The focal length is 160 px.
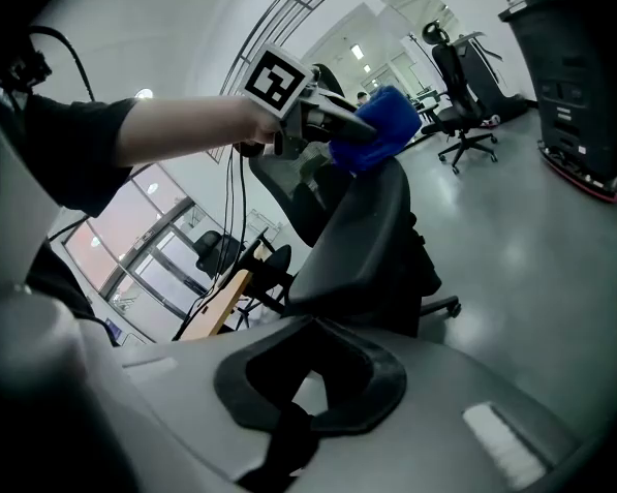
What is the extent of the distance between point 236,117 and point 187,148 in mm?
86

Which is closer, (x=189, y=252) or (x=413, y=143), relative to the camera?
(x=413, y=143)

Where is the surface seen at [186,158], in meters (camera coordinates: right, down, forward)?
(-3.684, -2.564, 3.605)

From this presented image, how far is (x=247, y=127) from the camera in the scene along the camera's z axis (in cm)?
17.4

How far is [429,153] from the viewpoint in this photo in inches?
58.84

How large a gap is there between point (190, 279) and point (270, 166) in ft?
14.241

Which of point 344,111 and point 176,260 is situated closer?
point 344,111

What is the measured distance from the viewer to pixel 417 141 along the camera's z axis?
76.38 inches

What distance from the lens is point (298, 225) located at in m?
0.639

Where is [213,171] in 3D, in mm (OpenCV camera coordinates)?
(-2974, -2298, 4134)

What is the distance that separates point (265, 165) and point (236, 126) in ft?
1.461

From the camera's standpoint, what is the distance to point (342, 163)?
253mm

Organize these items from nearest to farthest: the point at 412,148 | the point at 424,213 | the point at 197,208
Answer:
the point at 424,213, the point at 412,148, the point at 197,208

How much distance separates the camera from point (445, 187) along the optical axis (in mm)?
1021

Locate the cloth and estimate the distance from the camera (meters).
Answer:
(376, 124), 0.174 meters

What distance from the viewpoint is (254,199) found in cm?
487.1

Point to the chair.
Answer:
[364, 224]

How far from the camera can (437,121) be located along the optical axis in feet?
2.616

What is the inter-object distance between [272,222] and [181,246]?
280.1 centimetres
